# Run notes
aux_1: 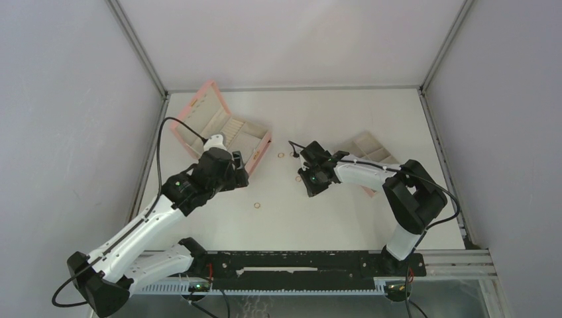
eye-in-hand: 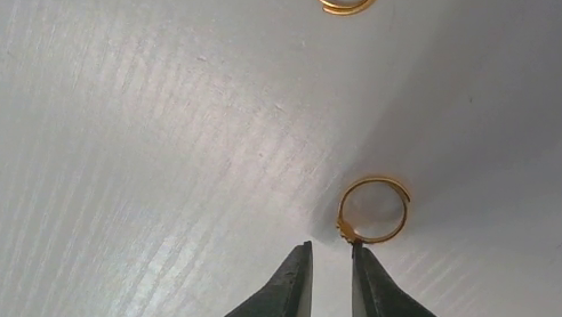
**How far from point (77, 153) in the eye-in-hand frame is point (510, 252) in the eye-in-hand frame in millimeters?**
139

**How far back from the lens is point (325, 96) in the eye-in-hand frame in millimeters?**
137

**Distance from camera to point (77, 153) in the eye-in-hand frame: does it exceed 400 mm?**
No.

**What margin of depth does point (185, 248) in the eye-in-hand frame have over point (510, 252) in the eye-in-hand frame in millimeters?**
30

